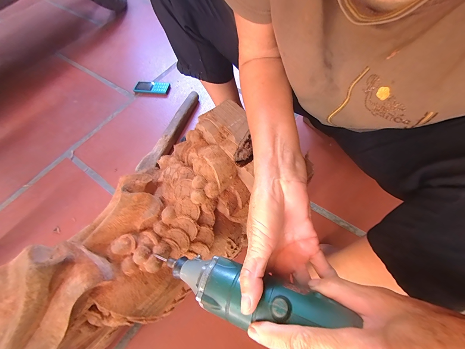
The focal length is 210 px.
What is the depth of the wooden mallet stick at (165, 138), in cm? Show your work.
Endpoints: (197, 93), (139, 171)
Real size ≈ 30.5 cm
Size in the image = √((197 − 139)² + (171 − 93)²) = 97 px
Depth = focal length × real size ÷ size in the image = 210 × 30.5 ÷ 97 = 66.0 cm
